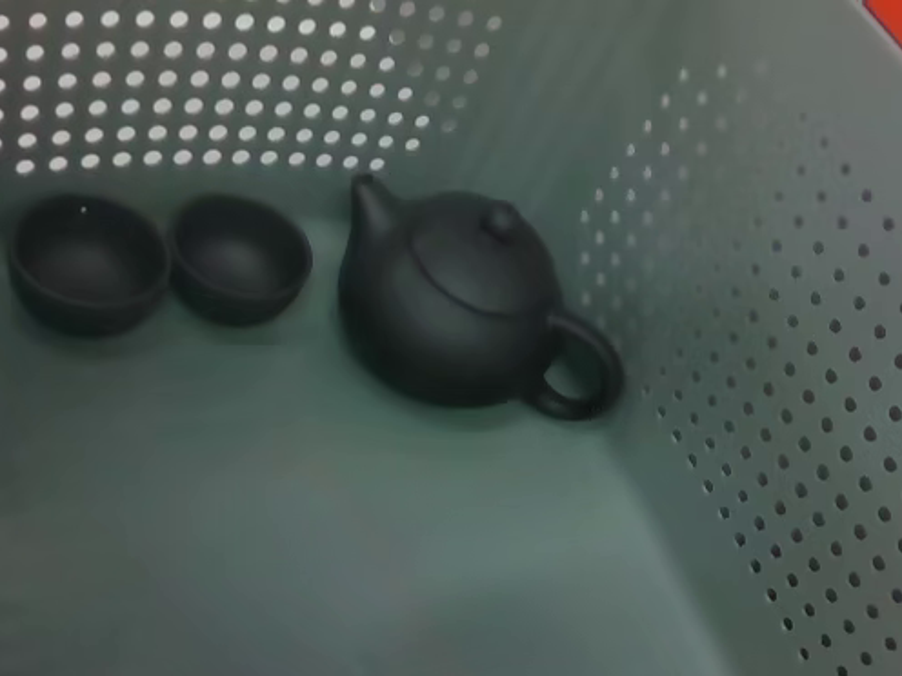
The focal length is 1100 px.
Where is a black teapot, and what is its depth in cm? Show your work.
Pixel: (455, 317)
Edges: (471, 406), (499, 203)
Size in pixels = √((499 - 471)² + (406 - 203)²) = 205 px
Real size ≈ 6.9 cm
Distance from the camera = focal length · real size / size in pixels = 1100 · 6.9 / 205 = 37.0 cm
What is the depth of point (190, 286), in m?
0.366
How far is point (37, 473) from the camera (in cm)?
33.0
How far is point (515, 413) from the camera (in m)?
0.405
